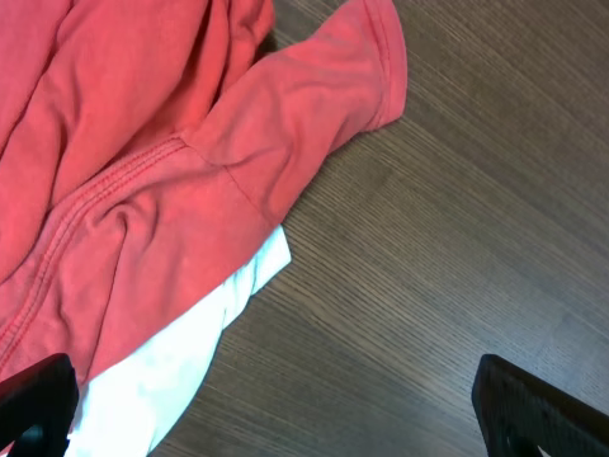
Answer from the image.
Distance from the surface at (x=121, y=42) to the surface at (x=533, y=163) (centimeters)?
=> 25.3cm
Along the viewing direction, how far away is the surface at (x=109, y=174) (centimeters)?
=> 17.9cm
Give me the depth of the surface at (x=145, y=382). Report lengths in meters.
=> 0.208m
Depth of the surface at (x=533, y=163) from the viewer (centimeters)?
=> 27.6cm
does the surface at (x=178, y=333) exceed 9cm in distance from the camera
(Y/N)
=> Y
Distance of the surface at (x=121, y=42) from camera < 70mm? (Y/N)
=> N
